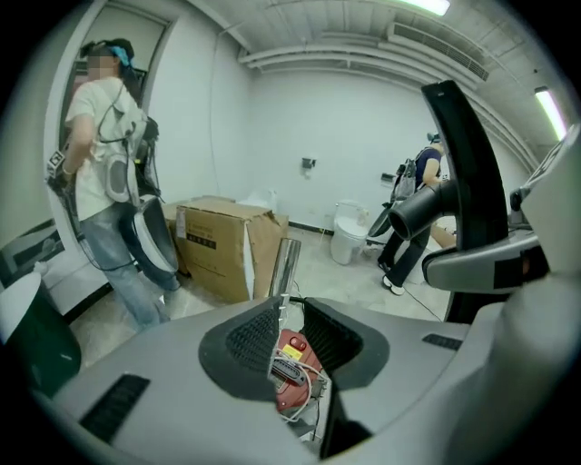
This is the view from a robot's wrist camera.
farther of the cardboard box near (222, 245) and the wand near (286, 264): cardboard box
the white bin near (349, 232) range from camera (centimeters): 128.8
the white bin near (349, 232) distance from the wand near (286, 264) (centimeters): 124.5
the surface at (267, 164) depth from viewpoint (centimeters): 200.4
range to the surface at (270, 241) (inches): 35.6
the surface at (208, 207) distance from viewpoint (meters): 0.699
